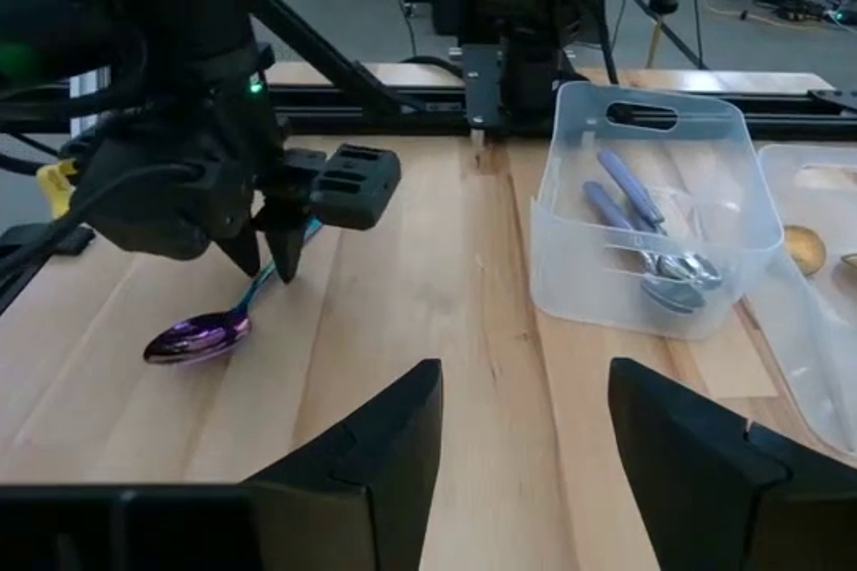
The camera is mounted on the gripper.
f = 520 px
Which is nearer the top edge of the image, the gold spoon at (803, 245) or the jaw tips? The gold spoon at (803, 245).
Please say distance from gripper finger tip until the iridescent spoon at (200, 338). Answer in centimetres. Roughly 24.6 cm.
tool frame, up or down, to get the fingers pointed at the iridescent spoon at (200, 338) Down.
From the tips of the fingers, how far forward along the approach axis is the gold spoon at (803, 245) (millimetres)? Roughly 265 mm.
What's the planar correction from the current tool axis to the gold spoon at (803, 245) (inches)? Right by 8.8 in and down by 1.8 in.
